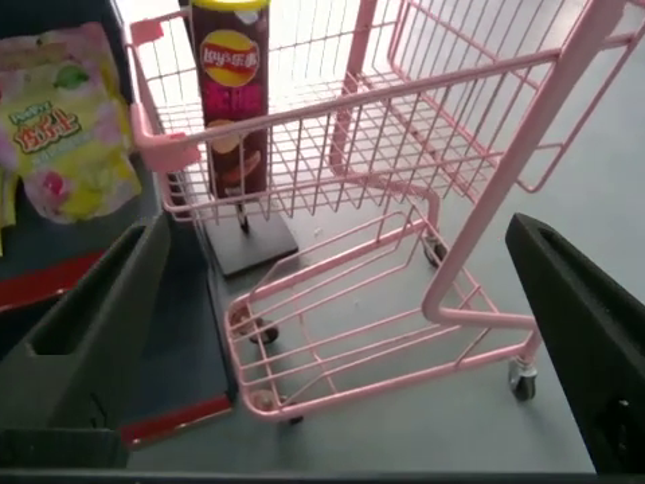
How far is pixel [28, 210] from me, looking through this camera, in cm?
63.1 cm
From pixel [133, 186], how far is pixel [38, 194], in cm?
12.3 cm
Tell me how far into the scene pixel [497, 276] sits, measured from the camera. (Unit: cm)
117.1 cm
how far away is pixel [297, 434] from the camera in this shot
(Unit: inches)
35.9 in
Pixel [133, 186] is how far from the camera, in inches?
25.0 in
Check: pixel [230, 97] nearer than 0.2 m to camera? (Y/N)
N
